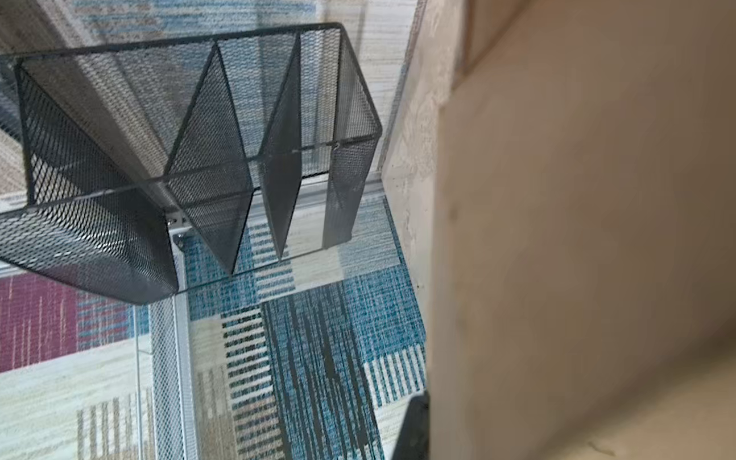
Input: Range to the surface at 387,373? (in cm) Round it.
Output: approximately 68cm
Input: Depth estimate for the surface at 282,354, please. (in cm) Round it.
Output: approximately 68cm
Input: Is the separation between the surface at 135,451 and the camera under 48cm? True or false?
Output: false
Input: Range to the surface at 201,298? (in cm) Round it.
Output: approximately 70cm
